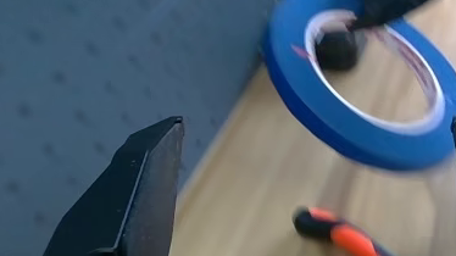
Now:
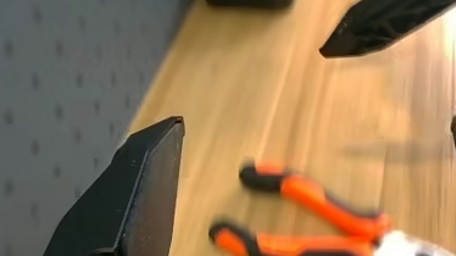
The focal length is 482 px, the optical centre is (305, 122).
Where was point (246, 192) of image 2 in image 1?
[299, 238]
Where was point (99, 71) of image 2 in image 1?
[177, 114]
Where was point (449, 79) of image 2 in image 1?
out of view
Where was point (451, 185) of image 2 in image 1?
out of view
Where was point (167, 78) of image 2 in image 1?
[235, 126]
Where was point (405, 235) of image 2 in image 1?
out of view
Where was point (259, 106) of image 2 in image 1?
[317, 158]
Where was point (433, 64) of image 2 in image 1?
out of view
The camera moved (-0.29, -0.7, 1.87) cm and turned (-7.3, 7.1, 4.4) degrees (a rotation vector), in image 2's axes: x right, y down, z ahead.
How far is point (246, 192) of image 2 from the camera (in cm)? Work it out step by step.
Match in image 1: (299, 238)
Lens distortion: small
Without the rotation = (299, 238) rotated by (7.3, -7.1, -4.4) degrees = (246, 178)
Shift in y = 178 - 192 = -14 px
Pixels from centre = 178 - 122 = 56 px
Depth = (focal length * move down - pixels from centre * move ahead) / shift = (482 * (-0.7) - 56 * 1.87) / (-14) = (-337.4 - 104.72) / (-14) = -442.12 / (-14) = 31.6 cm
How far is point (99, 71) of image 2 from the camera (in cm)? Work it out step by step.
Match in image 1: (177, 114)
Lens distortion: small
Without the rotation = (177, 114) rotated by (7.3, -7.1, -4.4) degrees = (106, 63)
Shift in y = 63 - 71 = -8 px, too small to triangulate
Depth ≈ 30.3 cm
